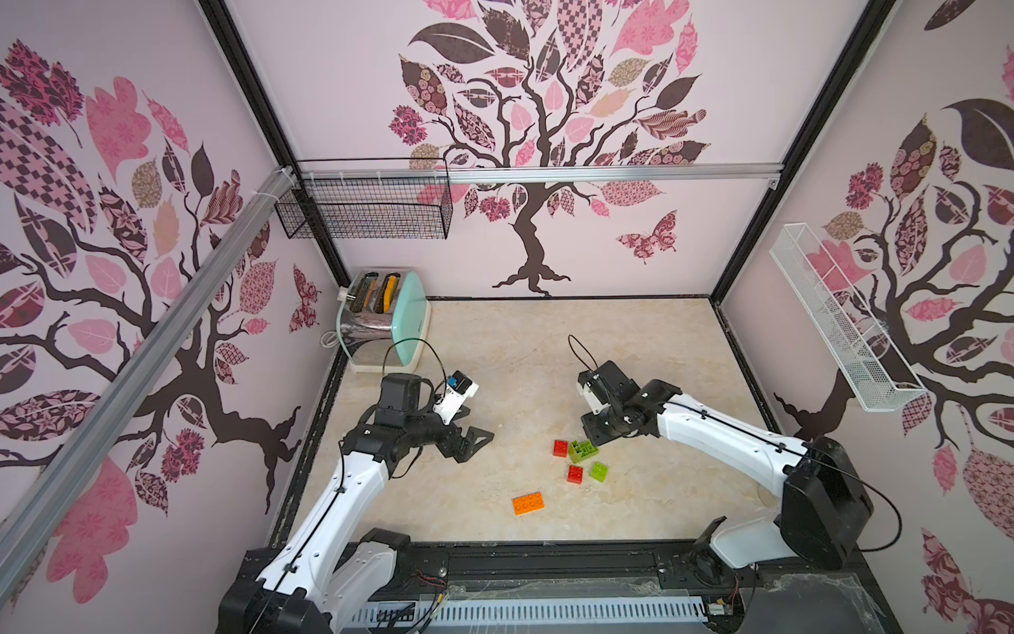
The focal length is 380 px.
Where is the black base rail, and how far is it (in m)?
(710, 568), 0.652 m
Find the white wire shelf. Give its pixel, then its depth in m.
(834, 315), 0.821 m
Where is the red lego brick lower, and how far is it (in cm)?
(575, 474), 85.9 cm
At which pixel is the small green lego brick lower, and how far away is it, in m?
(600, 472), 0.866 m
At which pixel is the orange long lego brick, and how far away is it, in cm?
(528, 503), 83.0 cm
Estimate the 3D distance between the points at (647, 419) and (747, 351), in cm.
74.0
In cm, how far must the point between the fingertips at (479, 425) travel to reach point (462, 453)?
10.1
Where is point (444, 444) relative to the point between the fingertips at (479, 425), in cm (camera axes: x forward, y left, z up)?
-8.4, 5.5, -1.4
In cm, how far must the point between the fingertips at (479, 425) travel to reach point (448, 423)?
10.6
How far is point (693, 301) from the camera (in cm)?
123.0
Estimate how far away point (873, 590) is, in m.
0.735
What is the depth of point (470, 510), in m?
0.837
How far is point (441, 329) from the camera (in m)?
1.161
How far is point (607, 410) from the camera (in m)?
0.726
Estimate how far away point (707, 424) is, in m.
0.531
